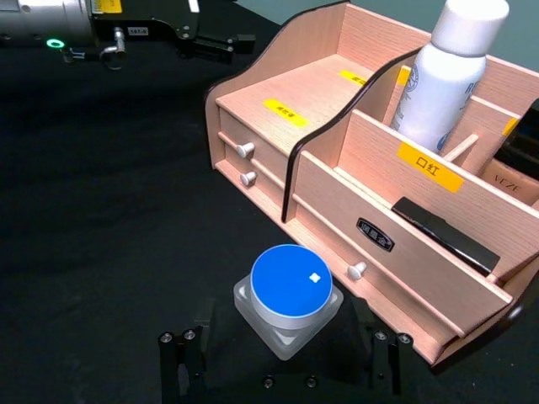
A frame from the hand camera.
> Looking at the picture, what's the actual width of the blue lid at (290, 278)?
5.2 centimetres
